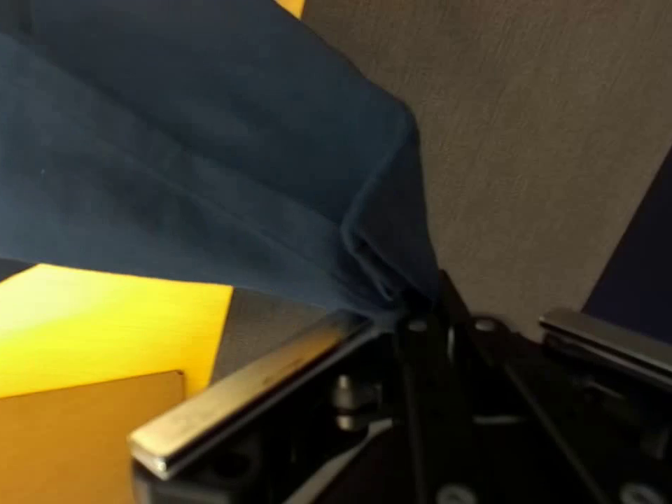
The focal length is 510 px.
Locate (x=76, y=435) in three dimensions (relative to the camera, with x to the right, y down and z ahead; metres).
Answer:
(-0.250, 0.177, 0.495)

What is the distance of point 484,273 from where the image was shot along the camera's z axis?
1.578m

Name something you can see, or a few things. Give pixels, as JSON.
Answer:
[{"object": "cloth", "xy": [170, 169]}]

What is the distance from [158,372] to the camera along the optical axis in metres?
0.573

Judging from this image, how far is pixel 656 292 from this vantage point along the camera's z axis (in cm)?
153.8

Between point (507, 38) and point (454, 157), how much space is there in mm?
310

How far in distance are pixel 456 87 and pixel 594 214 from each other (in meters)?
0.650

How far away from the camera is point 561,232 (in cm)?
158.2

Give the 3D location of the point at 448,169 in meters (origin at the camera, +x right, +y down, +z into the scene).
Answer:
(0.303, -0.225, 1.388)

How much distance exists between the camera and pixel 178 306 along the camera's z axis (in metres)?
0.545

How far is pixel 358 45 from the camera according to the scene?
1.192 meters

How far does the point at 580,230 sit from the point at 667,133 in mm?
365

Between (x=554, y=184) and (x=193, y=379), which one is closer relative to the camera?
(x=193, y=379)

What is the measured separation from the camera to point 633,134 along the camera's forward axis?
1482 mm

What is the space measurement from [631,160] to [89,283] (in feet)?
5.057

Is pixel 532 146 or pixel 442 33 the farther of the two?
pixel 532 146

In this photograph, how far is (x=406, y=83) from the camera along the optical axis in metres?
1.257

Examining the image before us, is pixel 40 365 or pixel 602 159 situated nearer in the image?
pixel 40 365
